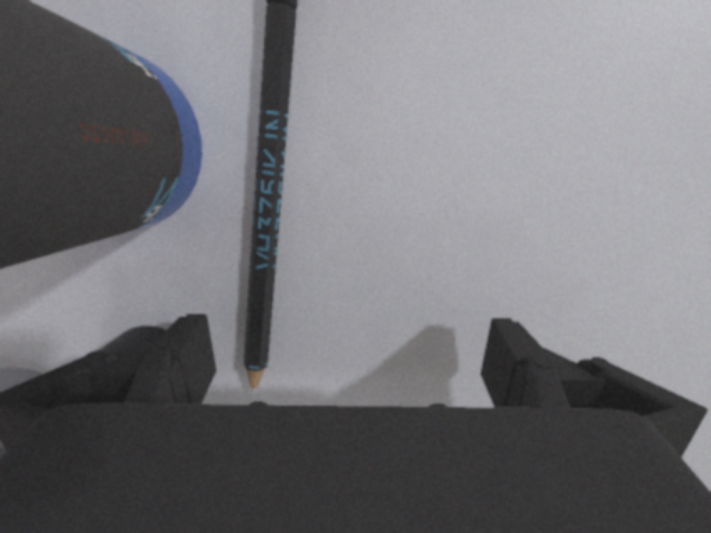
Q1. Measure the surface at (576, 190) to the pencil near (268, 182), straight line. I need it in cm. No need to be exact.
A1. 10cm.

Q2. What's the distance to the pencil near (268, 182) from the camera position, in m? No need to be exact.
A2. 0.12m.

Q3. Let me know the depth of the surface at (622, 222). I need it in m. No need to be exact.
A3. 0.13m.

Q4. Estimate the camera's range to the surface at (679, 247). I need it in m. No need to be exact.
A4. 0.14m.

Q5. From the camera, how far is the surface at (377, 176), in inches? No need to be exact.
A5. 5in.

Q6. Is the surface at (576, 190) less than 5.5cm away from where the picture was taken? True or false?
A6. False.

